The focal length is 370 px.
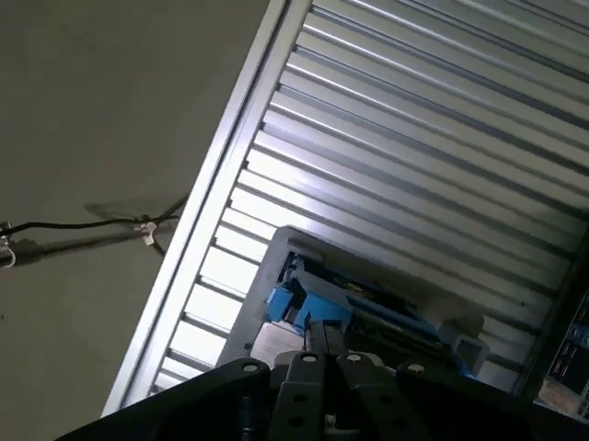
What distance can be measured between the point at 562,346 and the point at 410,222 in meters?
0.182

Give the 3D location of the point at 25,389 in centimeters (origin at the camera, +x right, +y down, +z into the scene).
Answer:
(-91.3, 55.7, 122.4)

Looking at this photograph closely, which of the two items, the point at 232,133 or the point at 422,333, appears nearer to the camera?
the point at 422,333

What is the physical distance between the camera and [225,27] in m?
1.152

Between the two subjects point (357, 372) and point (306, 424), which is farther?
point (357, 372)

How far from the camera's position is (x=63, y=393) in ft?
3.996

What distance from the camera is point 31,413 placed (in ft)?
4.029

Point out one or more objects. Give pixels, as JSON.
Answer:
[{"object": "disk", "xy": [368, 308]}]

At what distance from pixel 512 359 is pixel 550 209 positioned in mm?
151

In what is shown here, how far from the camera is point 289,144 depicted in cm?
34.9

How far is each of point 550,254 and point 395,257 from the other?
153mm

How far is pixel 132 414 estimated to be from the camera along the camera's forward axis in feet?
0.265

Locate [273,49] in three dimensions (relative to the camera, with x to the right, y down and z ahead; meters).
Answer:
(-0.019, -0.170, 0.348)

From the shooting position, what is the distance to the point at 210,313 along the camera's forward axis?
0.352m

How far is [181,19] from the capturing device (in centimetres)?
115.6

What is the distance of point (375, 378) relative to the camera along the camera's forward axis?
0.099m

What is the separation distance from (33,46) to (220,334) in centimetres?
129.0
